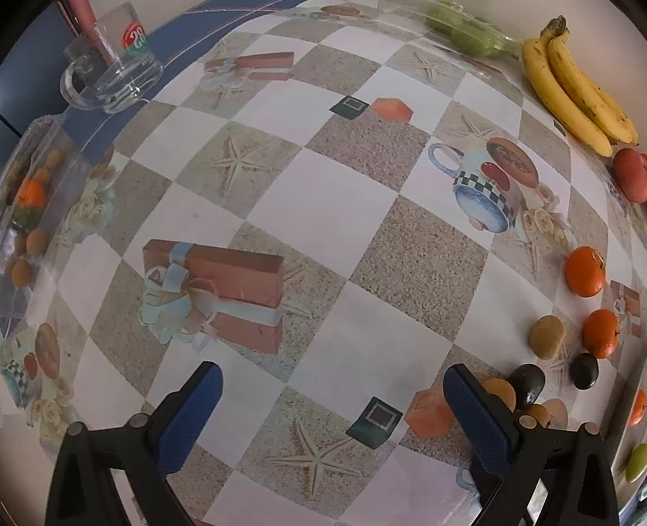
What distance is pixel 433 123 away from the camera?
0.546ft

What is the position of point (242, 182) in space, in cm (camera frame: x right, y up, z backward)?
(-4.9, 5.0, -15.2)

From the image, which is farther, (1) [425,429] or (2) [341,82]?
(2) [341,82]

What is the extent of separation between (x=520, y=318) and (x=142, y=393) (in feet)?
0.770

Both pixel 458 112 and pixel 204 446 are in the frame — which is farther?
pixel 458 112

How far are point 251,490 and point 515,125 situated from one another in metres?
0.337

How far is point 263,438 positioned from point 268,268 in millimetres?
89

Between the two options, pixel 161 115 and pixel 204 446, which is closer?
pixel 204 446

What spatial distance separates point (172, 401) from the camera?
0.070 metres

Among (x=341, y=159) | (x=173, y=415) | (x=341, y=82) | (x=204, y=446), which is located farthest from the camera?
(x=341, y=82)

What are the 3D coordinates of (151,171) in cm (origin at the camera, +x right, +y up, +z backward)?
(-12.5, 6.9, -15.7)

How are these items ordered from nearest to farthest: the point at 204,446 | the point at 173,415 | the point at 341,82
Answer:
the point at 173,415
the point at 204,446
the point at 341,82

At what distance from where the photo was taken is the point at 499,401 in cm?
6.9

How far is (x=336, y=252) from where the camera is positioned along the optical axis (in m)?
0.139

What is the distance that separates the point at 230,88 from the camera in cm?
17.9

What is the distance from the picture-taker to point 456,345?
0.125 meters

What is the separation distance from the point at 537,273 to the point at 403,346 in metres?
0.111

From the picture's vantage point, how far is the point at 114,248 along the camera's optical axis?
142 mm

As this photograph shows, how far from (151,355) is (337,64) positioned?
0.840 feet

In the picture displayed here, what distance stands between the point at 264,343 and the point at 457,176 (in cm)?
15.6

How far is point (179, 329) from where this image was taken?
12.7 cm

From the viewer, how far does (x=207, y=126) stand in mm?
167

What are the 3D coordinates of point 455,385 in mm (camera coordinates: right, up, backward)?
(54, -49, -91)
